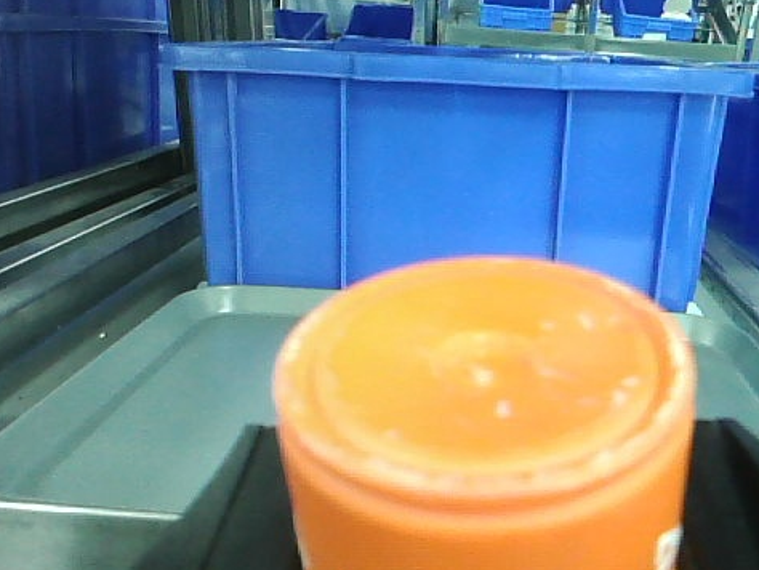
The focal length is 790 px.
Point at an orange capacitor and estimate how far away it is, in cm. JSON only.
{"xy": [484, 445], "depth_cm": 7.2}
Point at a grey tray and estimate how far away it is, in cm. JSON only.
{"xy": [112, 429], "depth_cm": 36.8}
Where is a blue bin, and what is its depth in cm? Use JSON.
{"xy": [449, 164], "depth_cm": 48.9}
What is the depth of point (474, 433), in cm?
7.4
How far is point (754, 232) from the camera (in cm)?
69.0
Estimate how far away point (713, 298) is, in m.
0.56
